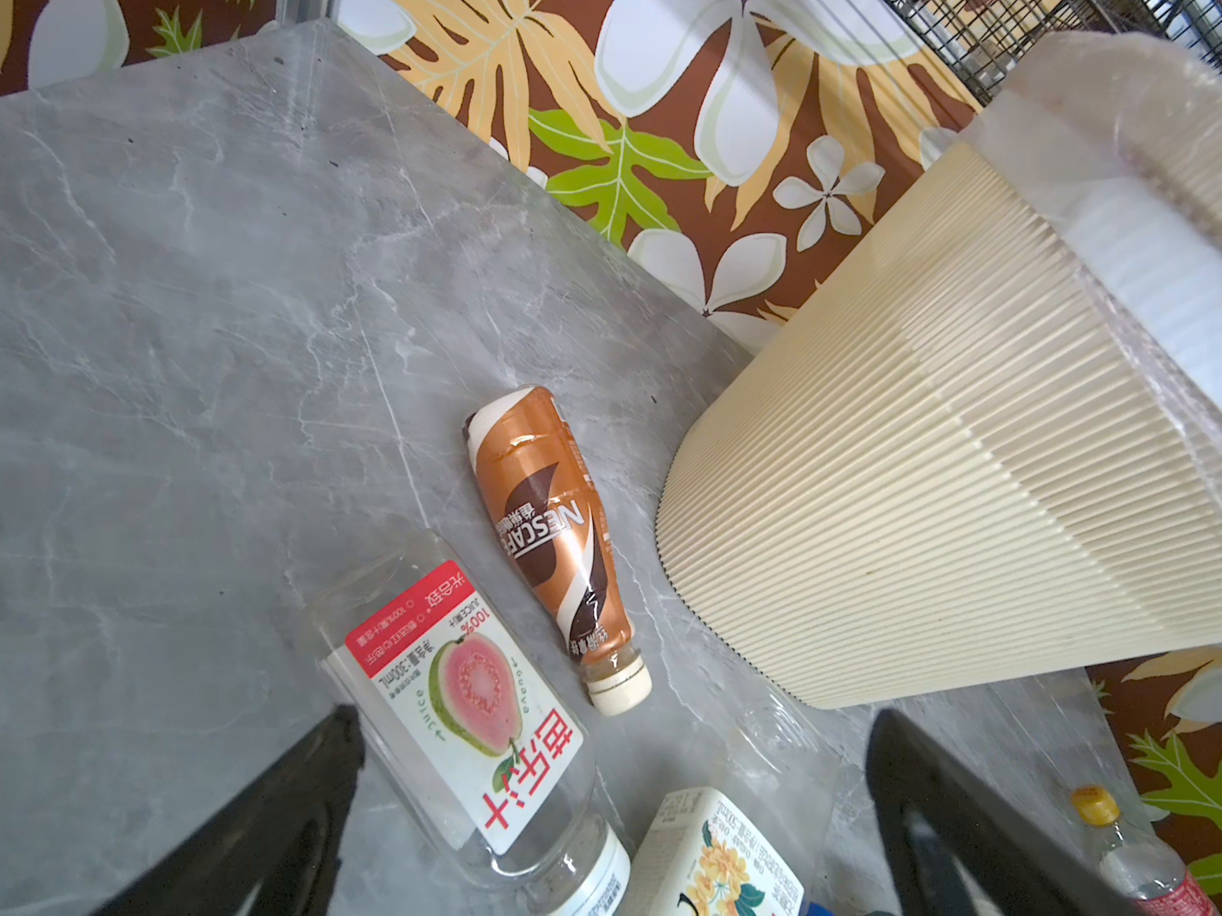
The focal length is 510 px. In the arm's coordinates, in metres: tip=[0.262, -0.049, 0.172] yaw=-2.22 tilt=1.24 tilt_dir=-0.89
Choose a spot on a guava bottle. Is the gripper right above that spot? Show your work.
Guava bottle: at (478, 742)
Going straight down, the gripper lands at: (375, 829)
Offset right in the image: about 0.018 m
Offset up in the image: about 0.023 m
Image right, in the arm's axes = (cos(yaw), sin(yaw)) = (cos(-2.22), sin(-2.22)) = (-0.605, -0.797)
Image up, in the arm's axes = (-sin(yaw), cos(yaw)) = (0.797, -0.605)
Move = offset right * image right + offset up * image up = 0.018 * (-0.605, -0.797) + 0.023 * (0.797, -0.605) = (0.007, -0.028) m
New position = tip + move = (0.262, -0.049) + (0.007, -0.028) = (0.269, -0.077) m
Length of the move = sqrt(0.007^2 + (-0.028)^2) = 0.029 m
Lined up (within 0.02 m)? 0.029 >= 0.02, so no
